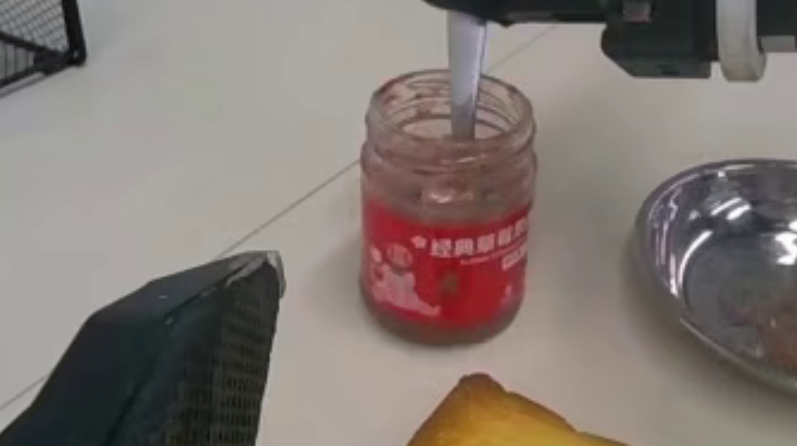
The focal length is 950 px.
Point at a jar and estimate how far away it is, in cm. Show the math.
Location: (445, 201)
Opposite edges: (448, 75), (448, 342)
Span in the image = 342 - 75 = 267 px
Actual span: about 8.9 cm
Distance = focal length * actual span / span in the image = 950 * 8.9 / 267 = 31.7 cm
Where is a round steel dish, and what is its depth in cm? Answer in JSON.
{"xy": [791, 263], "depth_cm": 37.5}
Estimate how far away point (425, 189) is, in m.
0.29
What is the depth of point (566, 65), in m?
0.52
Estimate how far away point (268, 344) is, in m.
0.10
